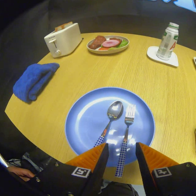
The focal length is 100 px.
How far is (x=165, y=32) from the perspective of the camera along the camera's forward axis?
23.2 cm

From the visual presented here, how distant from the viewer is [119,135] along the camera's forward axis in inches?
8.30

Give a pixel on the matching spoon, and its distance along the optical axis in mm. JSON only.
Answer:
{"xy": [112, 117], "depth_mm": 232}

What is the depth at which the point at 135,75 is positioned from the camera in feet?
1.01

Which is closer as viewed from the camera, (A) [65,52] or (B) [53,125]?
(B) [53,125]

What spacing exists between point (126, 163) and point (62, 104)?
24.6 cm

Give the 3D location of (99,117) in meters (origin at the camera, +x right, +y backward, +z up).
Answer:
(0.003, -0.244, -0.054)

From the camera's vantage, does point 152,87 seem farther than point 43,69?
No

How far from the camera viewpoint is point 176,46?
1.280ft

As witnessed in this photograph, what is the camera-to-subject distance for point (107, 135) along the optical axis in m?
0.22

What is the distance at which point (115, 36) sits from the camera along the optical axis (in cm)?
46.6

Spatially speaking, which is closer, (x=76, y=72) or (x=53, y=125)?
(x=53, y=125)

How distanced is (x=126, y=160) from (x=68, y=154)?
14.3 cm

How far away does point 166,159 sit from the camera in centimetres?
7.1

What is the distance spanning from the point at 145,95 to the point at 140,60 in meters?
0.18

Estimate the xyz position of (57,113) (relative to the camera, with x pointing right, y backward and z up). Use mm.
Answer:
(-124, -287, -48)

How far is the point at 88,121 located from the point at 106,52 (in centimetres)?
31.2

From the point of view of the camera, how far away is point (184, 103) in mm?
216

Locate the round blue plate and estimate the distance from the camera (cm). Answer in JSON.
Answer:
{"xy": [82, 118], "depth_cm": 24.9}
